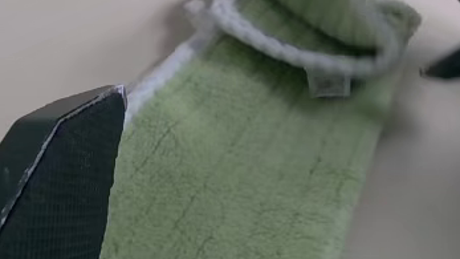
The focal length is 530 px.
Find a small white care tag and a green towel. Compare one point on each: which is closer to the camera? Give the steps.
Small white care tag: pixel (326, 85), depth: about 26.8 cm
Green towel: pixel (240, 169), depth: about 21.4 cm
Compare the depths: 21.4 < 26.8
Answer: green towel
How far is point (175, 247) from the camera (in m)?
0.174
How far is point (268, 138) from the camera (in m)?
0.234
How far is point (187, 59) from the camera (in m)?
0.262
